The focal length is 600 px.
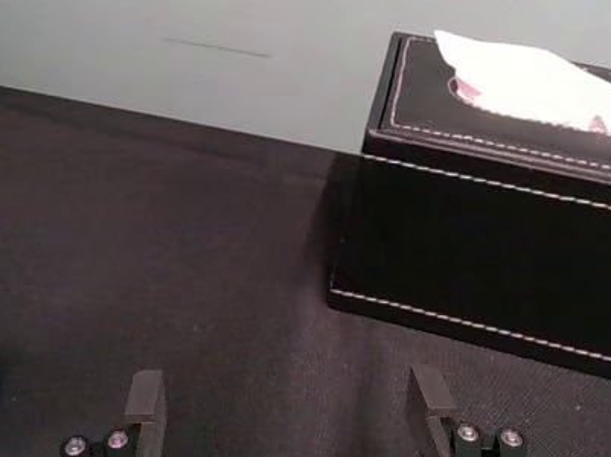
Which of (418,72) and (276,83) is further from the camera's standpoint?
(276,83)

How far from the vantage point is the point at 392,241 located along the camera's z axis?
10.26 inches

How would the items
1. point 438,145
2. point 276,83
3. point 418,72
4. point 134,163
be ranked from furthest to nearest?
point 276,83, point 134,163, point 418,72, point 438,145

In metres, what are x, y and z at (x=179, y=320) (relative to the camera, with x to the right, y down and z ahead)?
(-0.058, 0.042, 0.270)

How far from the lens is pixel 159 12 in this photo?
0.641 metres

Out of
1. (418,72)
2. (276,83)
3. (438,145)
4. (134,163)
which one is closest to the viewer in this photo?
(438,145)

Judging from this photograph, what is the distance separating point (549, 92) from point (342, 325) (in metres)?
0.137

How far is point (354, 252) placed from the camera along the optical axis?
0.881 ft

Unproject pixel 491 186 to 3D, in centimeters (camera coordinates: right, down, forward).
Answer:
(7.0, -1.6, 23.6)

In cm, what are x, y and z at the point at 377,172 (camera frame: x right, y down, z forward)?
(2.8, -2.2, 24.2)

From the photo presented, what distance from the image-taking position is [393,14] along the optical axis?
0.598 meters

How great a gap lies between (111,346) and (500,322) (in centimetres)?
17.0

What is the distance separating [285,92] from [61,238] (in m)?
0.412

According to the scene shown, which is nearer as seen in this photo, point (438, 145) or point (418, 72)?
point (438, 145)

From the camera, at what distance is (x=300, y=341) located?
272 mm

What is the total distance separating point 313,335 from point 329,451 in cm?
5.8

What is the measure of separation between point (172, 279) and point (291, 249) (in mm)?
67

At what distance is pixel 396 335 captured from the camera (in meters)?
0.284

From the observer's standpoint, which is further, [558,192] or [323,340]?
[323,340]

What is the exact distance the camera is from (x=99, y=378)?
0.239 m

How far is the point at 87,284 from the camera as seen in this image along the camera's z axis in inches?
11.00

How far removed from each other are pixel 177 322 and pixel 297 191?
0.128 metres

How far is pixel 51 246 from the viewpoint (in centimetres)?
29.6
